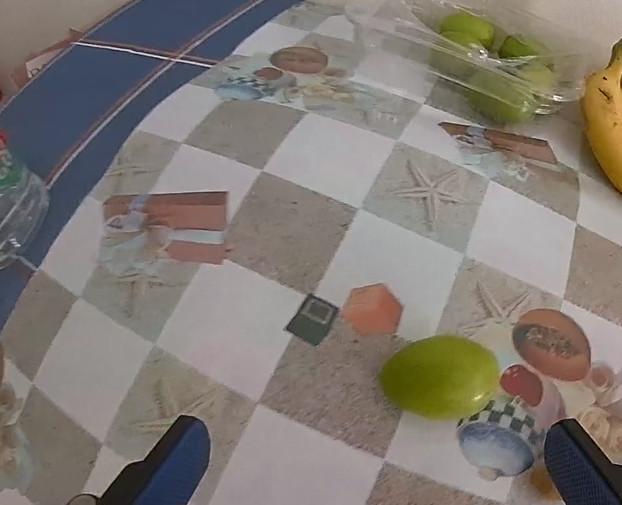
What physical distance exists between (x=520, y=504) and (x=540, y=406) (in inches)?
2.13

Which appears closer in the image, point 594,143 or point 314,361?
point 314,361

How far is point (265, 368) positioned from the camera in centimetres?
19.7

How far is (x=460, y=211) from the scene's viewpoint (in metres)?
0.236

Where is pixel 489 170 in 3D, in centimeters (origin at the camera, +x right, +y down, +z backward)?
(11.9, -5.8, -25.3)

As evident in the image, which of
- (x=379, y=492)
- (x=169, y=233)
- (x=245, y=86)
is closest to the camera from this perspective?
(x=379, y=492)

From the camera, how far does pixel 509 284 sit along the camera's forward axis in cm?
21.2

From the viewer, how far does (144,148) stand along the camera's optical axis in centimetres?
27.3

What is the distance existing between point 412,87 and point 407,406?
25.4cm

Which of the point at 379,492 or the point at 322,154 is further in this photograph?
the point at 322,154

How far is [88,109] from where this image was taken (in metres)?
0.321

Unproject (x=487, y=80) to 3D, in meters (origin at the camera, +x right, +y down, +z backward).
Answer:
(0.122, -0.129, -0.255)

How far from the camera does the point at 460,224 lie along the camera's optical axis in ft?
0.761

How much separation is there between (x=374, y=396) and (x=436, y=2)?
0.353m

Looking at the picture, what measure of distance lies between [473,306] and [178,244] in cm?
17.5

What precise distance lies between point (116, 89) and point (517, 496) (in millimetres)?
439

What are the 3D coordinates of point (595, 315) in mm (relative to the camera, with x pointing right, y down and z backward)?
(170, 34, -198)

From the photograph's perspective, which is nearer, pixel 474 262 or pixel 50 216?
pixel 474 262

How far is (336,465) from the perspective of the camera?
0.558 feet

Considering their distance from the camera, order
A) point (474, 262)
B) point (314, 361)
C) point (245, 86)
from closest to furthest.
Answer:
1. point (314, 361)
2. point (474, 262)
3. point (245, 86)

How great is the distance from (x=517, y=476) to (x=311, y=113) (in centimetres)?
26.5

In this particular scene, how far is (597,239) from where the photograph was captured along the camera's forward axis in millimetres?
223

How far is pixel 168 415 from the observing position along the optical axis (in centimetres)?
18.6
